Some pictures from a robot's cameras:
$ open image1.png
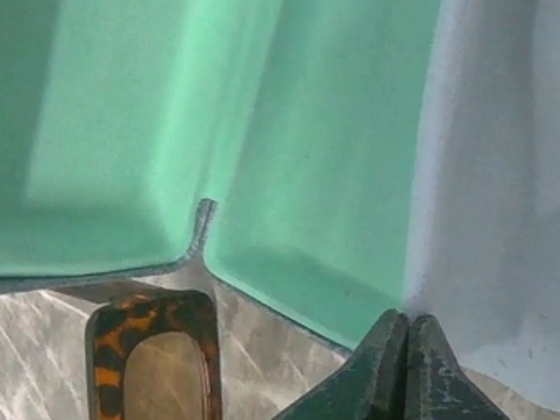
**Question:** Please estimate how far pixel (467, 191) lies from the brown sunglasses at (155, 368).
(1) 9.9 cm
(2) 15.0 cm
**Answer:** 1

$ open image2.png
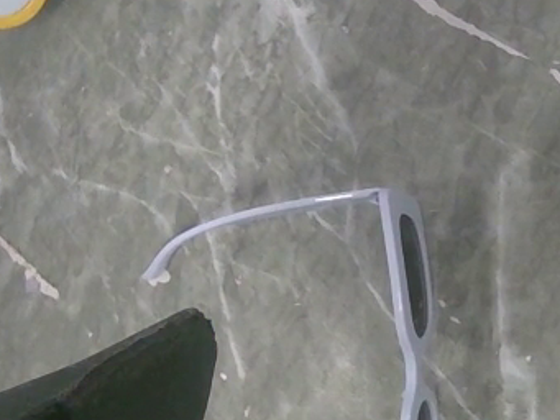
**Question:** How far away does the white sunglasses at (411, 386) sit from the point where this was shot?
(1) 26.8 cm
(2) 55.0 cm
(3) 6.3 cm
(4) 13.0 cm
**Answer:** 1

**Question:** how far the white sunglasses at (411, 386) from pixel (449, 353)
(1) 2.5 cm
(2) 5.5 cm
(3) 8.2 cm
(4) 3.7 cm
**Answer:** 4

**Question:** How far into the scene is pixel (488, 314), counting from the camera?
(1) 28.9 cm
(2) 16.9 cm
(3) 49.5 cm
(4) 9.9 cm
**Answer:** 1

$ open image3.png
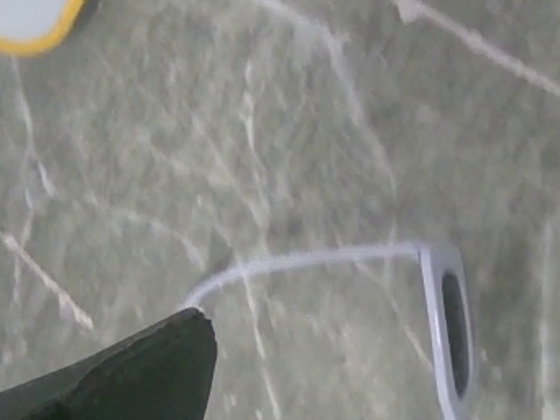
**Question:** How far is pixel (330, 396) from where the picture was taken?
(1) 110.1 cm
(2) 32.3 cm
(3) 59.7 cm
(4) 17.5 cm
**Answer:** 2

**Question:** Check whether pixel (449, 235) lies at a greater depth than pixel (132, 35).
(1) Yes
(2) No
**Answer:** 2

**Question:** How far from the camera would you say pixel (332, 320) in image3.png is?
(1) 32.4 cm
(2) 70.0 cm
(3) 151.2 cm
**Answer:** 1

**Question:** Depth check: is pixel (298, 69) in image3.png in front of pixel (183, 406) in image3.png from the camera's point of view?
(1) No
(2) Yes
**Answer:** 1

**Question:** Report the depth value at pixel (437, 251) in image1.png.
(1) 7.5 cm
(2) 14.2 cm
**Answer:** 2

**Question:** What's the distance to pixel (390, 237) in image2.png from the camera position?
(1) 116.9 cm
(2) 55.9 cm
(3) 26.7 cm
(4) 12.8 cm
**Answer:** 3

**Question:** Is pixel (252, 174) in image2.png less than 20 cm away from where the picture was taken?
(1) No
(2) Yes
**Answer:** 1

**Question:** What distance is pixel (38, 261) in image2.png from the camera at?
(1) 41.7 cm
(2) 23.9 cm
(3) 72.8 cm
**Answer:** 1

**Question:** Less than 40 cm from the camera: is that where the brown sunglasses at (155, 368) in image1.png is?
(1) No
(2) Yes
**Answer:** 2

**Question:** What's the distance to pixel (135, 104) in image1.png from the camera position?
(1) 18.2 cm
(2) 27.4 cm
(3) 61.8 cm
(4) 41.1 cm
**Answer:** 1

